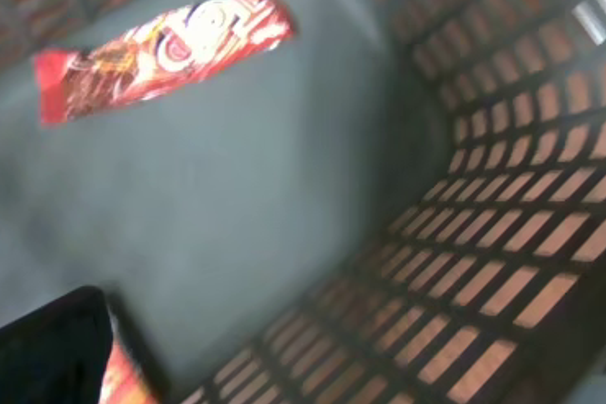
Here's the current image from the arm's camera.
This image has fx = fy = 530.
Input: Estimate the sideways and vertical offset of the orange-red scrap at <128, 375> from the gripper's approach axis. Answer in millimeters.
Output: Left: 131 mm; down: 187 mm
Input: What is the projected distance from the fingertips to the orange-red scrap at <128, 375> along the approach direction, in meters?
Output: 0.138 m
